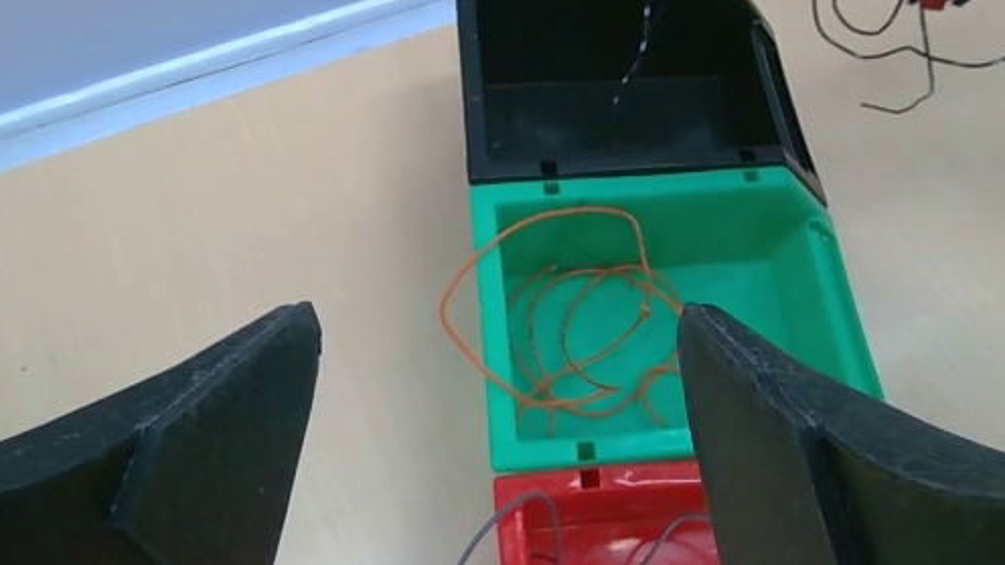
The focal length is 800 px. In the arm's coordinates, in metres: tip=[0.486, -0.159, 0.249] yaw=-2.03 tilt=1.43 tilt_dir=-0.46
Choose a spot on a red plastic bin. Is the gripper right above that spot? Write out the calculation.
Red plastic bin: at (614, 509)
Going straight down, the gripper lands at: (495, 495)
Error right in the picture ≈ 0.047 m
Error up in the picture ≈ 0.003 m
Picture right, in the arm's axes = (cos(yaw), sin(yaw)) = (cos(-2.03), sin(-2.03)) = (-0.443, -0.896)
Picture up, in the arm's axes = (-sin(yaw), cos(yaw)) = (0.896, -0.443)
Move = error right × picture right + error up × picture up = 0.047 × (-0.443, -0.896) + 0.003 × (0.896, -0.443) = (-0.018, -0.043) m
New position = tip + move = (0.486, -0.159) + (-0.018, -0.043) = (0.468, -0.202) m
Length of the move = √((-0.018)² + (-0.043)²) = 0.047 m
Lined up (within 0.02 m)? 0.047 ≥ 0.02, so no
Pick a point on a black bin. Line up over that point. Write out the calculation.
Black bin: at (548, 39)
Going straight down, the gripper lands at: (495, 495)
Error right in the picture ≈ 0.023 m
Error up in the picture ≈ 0.241 m
Picture right, in the arm's axes = (cos(yaw), sin(yaw)) = (cos(-2.03), sin(-2.03)) = (-0.443, -0.896)
Picture up, in the arm's axes = (-sin(yaw), cos(yaw)) = (0.896, -0.443)
Move = error right × picture right + error up × picture up = 0.023 × (-0.443, -0.896) + 0.241 × (0.896, -0.443) = (0.206, -0.127) m
New position = tip + move = (0.486, -0.159) + (0.206, -0.127) = (0.692, -0.286) m
Length of the move = √(0.206² + (-0.127)²) = 0.242 m
Lined up to begin with (within 0.02 m)? 0.242 ≥ 0.02, so no
